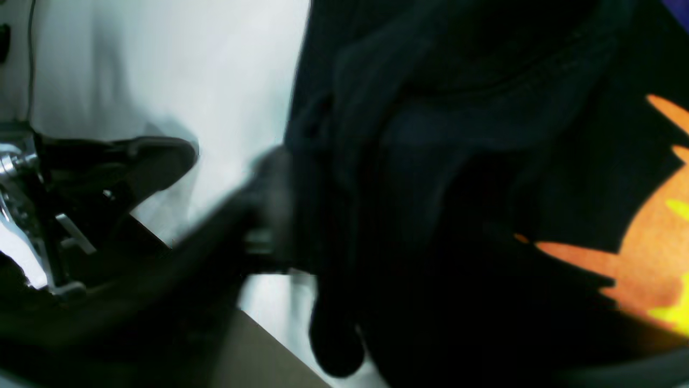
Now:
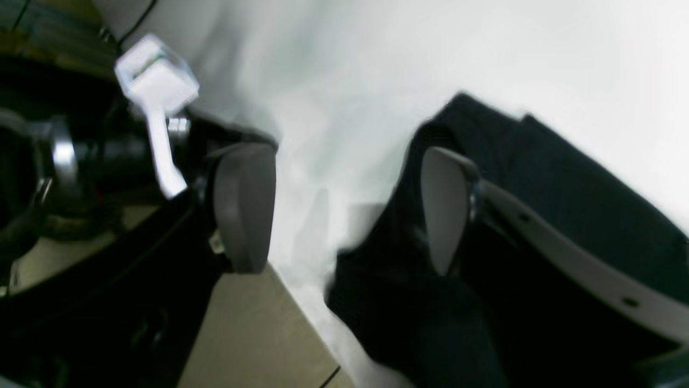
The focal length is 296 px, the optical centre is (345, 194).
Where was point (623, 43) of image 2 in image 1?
out of view
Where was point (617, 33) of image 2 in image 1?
out of view
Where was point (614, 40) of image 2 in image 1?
out of view
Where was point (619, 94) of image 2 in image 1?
out of view
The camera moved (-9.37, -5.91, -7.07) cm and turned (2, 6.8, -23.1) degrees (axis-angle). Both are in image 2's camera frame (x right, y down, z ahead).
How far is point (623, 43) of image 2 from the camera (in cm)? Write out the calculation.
Same point in image 1: out of view, so can't triangulate
Depth ≈ 22.0 cm
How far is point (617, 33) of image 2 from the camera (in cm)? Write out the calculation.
Same point in image 1: out of view, so can't triangulate
Depth ≈ 22.2 cm
